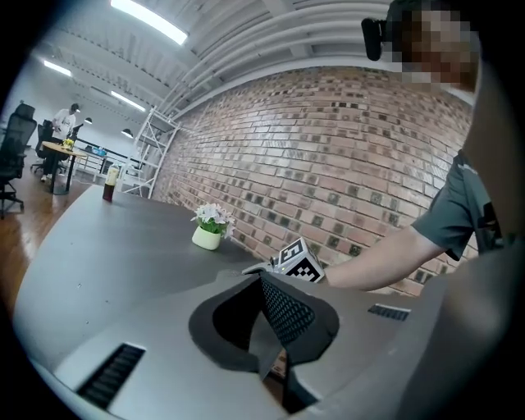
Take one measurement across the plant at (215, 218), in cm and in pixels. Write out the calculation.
Physical span: about 12.2 cm
Edges: (209, 231), (221, 207)
Apparent span = sqrt((221 - 209)^2 + (231 - 207)^2) = 27 px
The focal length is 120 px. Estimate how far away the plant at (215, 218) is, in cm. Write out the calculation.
Depth = focal length * physical span / apparent span = 120 * 12.2 / 27 = 54.2 cm
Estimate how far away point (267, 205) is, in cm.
67.4
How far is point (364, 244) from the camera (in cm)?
41.4
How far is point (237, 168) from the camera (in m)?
0.842
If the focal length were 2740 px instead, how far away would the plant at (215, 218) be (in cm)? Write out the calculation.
Depth = focal length * physical span / apparent span = 2740 * 12.2 / 27 = 1238.1 cm
